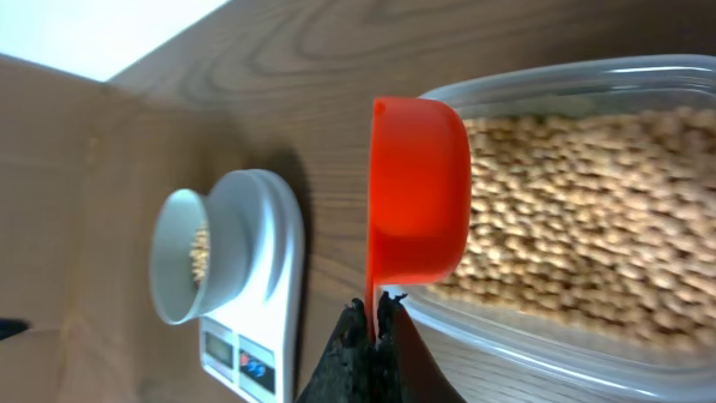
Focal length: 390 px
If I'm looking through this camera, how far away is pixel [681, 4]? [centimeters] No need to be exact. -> 19
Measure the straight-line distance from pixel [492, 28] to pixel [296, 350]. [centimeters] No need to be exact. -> 31
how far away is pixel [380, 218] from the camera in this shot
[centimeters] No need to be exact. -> 10
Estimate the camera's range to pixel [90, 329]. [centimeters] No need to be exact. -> 81
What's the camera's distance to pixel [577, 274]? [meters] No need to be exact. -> 0.17
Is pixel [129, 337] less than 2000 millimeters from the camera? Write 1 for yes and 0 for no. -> 1
